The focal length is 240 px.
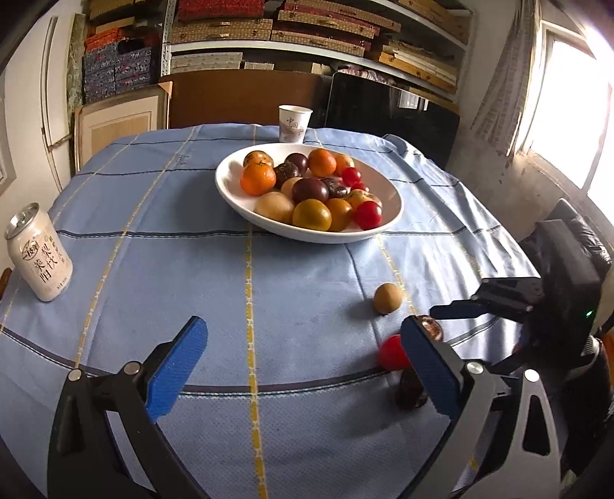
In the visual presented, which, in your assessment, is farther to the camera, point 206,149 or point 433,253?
point 206,149

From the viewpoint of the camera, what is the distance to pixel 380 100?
1075 millimetres

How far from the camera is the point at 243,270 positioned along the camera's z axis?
0.22 meters

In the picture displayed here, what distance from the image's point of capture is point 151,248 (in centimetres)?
21.5

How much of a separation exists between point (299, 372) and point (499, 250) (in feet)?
1.35

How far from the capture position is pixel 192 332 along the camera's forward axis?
93 mm

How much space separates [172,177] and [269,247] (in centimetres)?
22.0

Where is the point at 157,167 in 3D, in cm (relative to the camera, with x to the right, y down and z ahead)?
(-25.8, -15.2, 34.2)

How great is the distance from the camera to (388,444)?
0.388 ft

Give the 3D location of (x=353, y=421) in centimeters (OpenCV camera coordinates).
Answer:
(3.5, 11.9, 13.3)

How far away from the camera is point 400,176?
0.46 metres

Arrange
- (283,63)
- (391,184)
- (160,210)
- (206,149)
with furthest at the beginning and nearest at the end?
(283,63)
(206,149)
(391,184)
(160,210)

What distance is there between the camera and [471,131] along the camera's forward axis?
116.5cm

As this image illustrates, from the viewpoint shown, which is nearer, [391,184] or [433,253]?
[433,253]

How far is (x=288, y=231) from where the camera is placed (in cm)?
21.9

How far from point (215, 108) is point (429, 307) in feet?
4.22

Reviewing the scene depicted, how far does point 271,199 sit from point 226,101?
113.2cm

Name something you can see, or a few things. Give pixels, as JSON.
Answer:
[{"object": "white bowl", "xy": [245, 209]}]
